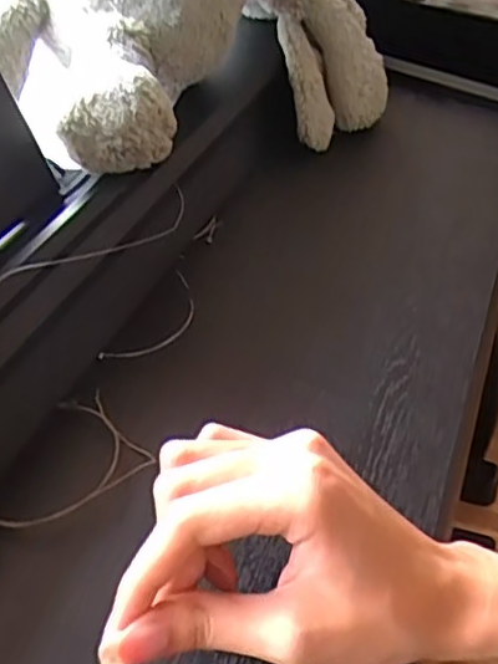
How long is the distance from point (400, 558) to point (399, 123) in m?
0.441

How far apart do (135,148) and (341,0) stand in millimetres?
293

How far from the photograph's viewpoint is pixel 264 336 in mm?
435

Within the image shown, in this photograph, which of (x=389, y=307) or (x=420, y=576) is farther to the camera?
(x=389, y=307)

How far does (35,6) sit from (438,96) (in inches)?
14.39

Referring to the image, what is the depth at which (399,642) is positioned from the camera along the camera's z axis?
0.874 feet

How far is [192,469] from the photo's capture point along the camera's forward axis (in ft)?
0.910

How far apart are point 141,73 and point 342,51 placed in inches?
9.11

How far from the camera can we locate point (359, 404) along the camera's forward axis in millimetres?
396

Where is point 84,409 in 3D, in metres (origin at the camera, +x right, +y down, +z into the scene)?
(-0.082, 0.038, 0.378)

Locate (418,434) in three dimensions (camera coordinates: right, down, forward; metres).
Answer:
(0.089, 0.054, 0.386)

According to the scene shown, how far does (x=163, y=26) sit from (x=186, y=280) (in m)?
0.166

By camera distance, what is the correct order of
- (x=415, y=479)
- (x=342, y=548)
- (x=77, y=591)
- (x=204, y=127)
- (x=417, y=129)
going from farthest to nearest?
(x=417, y=129) → (x=204, y=127) → (x=415, y=479) → (x=77, y=591) → (x=342, y=548)

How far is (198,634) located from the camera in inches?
10.23

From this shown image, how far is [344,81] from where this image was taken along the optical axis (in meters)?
0.587

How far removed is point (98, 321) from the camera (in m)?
0.412

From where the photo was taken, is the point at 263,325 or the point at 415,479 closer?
the point at 415,479

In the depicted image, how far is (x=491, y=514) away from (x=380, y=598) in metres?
1.002

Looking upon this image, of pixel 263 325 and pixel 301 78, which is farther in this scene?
pixel 301 78

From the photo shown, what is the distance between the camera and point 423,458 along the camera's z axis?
0.374 m

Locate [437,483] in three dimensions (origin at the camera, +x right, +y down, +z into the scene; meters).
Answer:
(0.093, 0.074, 0.362)

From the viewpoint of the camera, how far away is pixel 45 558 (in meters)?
0.336

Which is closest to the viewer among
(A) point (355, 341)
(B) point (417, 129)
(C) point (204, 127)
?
(A) point (355, 341)
